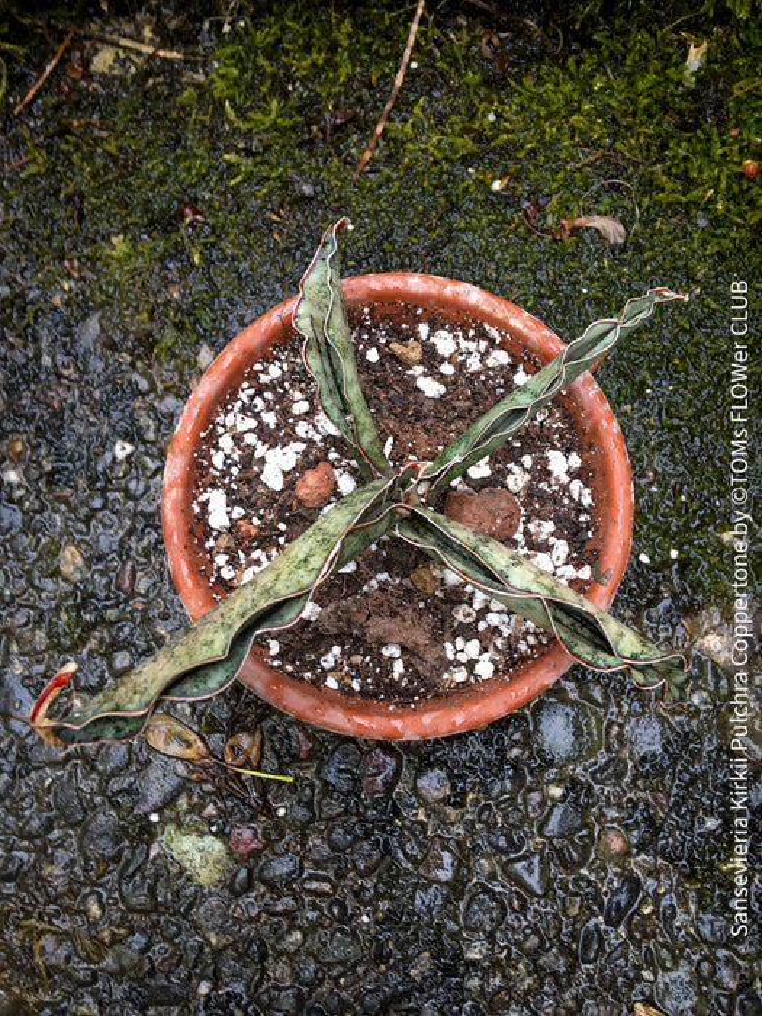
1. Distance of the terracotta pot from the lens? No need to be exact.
327 millimetres.
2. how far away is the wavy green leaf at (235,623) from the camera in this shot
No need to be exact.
247 millimetres.
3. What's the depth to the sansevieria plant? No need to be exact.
273 millimetres.
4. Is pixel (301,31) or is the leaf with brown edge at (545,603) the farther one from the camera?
Pixel (301,31).
